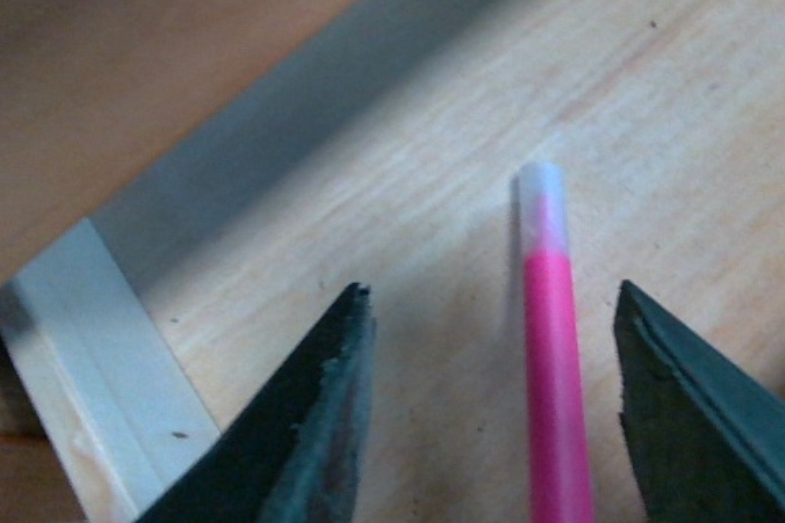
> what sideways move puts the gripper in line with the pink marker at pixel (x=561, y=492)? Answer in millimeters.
22 mm to the right, more or less.
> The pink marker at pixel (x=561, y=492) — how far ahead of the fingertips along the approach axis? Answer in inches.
I'd say 0.4 in.
